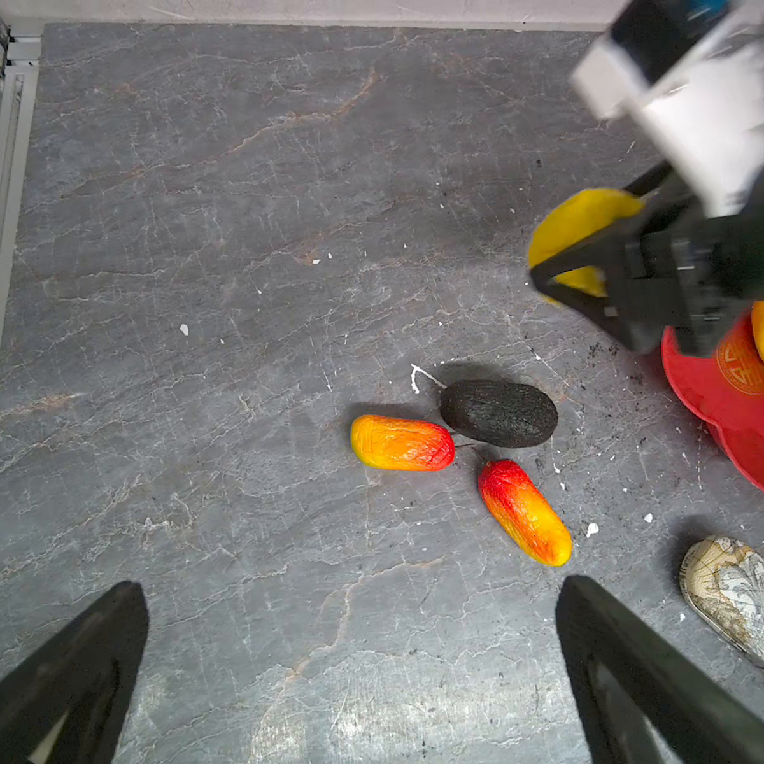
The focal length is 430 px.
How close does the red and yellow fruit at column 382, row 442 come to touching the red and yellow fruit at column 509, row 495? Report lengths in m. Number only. 0.027
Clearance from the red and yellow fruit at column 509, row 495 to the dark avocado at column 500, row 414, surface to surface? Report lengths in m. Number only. 0.011
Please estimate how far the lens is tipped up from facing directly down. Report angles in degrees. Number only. 15
